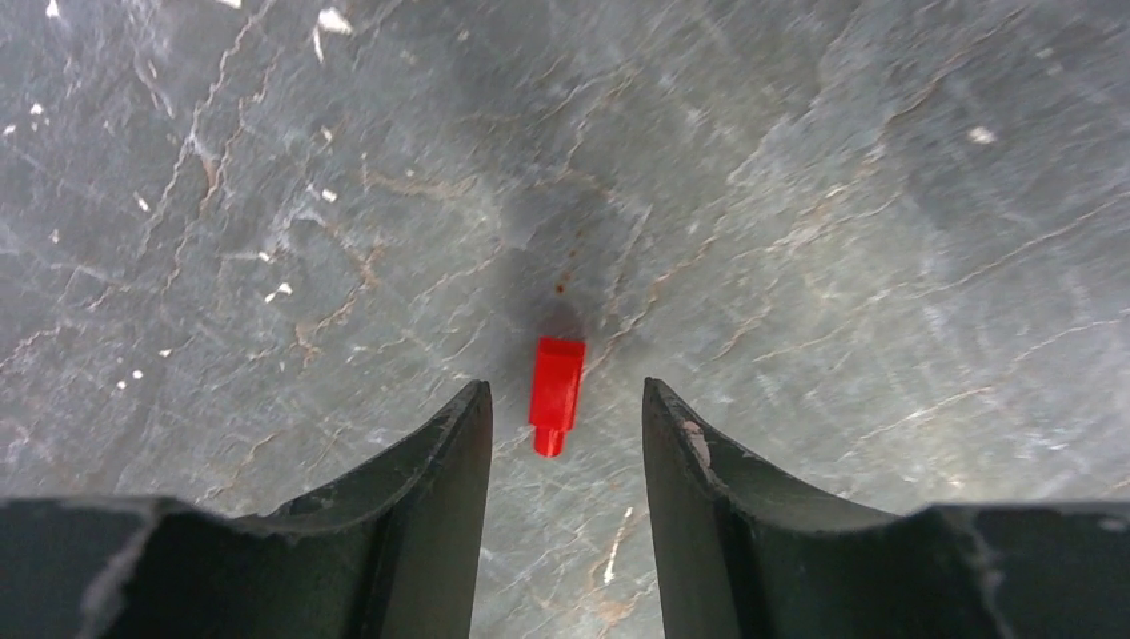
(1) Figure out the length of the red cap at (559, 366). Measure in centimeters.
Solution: I make the red cap at (559, 366) about 3.4 centimeters.
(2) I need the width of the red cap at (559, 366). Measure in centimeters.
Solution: About 1.2 centimeters, judging by the image.
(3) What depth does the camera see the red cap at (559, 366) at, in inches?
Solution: Looks like 6.2 inches.
